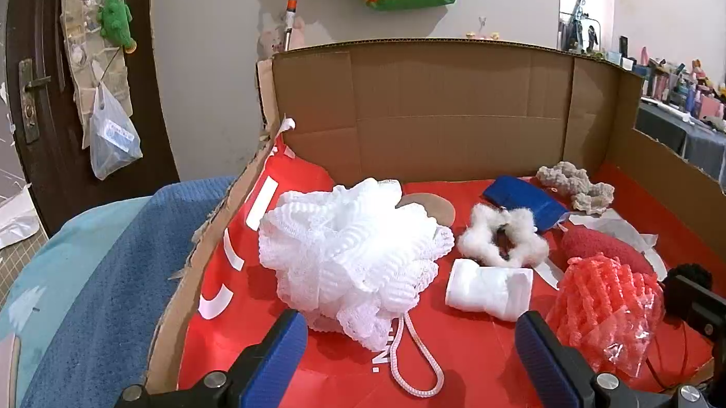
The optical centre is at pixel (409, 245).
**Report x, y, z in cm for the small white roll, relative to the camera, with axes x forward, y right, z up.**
[16.8, 4.3, -3.2]

